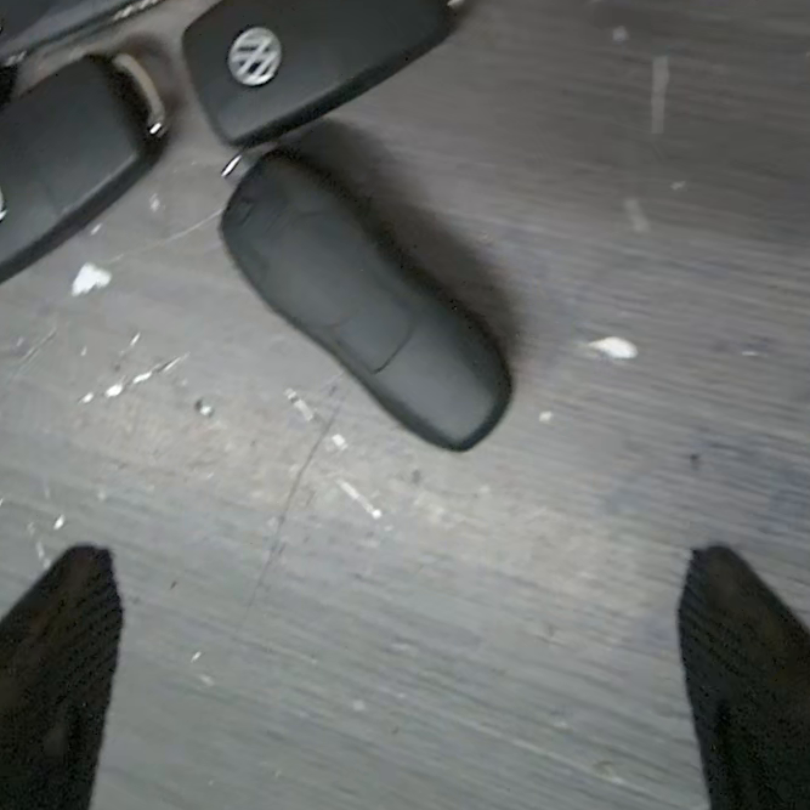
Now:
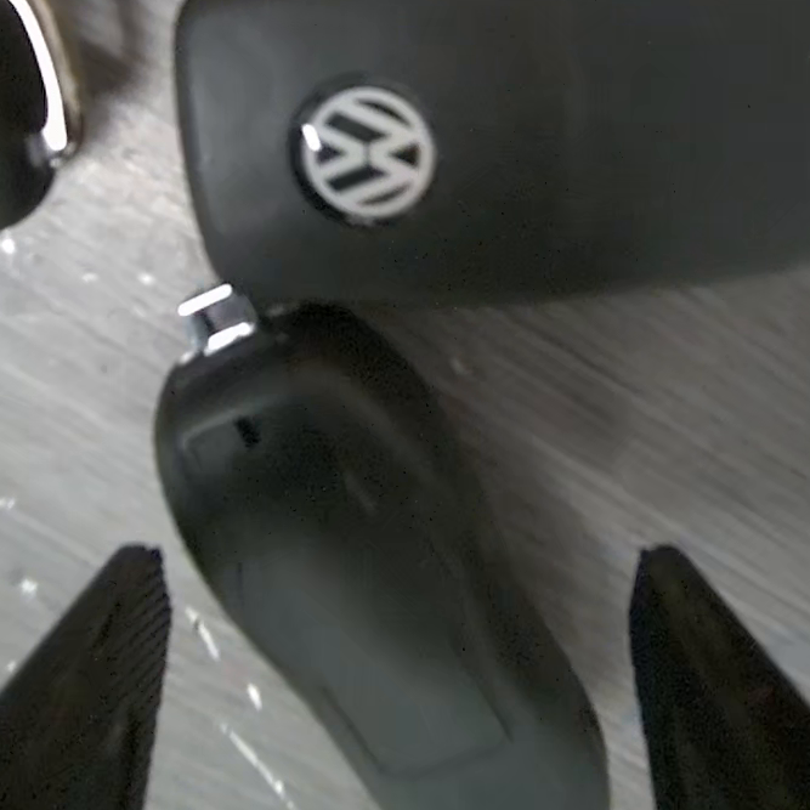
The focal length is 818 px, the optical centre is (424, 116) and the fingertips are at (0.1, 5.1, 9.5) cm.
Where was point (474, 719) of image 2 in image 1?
[396, 317]
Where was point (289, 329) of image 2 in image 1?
[259, 159]
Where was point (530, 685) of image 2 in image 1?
[418, 286]
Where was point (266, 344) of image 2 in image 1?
[250, 167]
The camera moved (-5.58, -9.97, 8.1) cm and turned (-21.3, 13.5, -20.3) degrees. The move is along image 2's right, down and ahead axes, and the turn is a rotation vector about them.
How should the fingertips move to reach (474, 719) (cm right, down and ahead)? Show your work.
Match in image 1: (396, 317)
Lens distortion: small
With the camera's turn undone = (396, 317) rotated by (21.3, -13.5, 20.3) degrees = (186, -43)
Shift in y = -43 − 719 = -762 px
Pixels from centre = -43 − 116 = -159 px
Depth = (focal length × move down − pixels from centre × move ahead) / shift = (818 × (-9.97) − (-159) × 8.1) / (-762) = (-8155.46 − (-1287.9)) / (-762) = -6867.56 / (-762) = 9.0 cm
Right of the camera ≈ 0.6 cm
Down from the camera ≈ 6.2 cm
From the fingertips = (right, down, depth) − fingertips = (0.6, 6.2, 9.0) − (0.1, 5.1, 9.5) = (0.5, 1.1, -0.5) cm
Would closing now pinch that exact spot? yes
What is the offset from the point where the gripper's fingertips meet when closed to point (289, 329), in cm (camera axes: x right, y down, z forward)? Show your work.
Match in image 1: (259, 159)
Lens distortion: small
With the camera's turn undone = (259, 159) rotated by (21.3, -13.5, 20.3) degrees = (80, -269)
Shift in y = -269 − 329 = -598 px
Pixels from centre = -269 − 116 = -385 px
Depth = (focal length × move down − pixels from centre × move ahead) / shift = (818 × (-9.97) − (-385) × 8.1) / (-598) = (-8155.46 − (-3118.5)) / (-598) = -5036.96 / (-598) = 8.4 cm
Right of the camera ≈ -1.4 cm
Down from the camera ≈ 2.0 cm
From the fingertips = (right, down, depth) − fingertips = (-1.4, 2.0, 8.4) − (0.1, 5.1, 9.5) = (-1.5, -3.1, -1.1) cm
Would closing now pinch that exact spot? no
